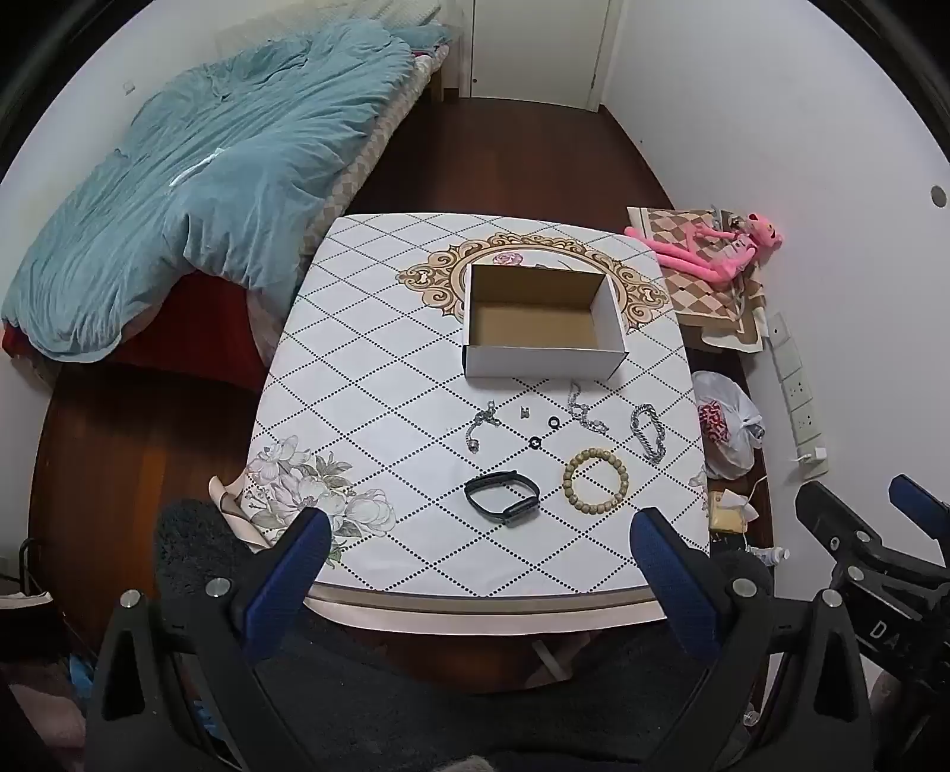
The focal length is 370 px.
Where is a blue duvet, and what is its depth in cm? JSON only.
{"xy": [295, 122], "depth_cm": 49.8}
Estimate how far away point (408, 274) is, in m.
0.50
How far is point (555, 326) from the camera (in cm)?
46.6
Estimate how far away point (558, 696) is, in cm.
29.6
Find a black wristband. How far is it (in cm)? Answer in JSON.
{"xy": [496, 478], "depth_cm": 37.5}
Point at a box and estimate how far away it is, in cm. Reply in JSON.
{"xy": [532, 322], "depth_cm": 46.7}
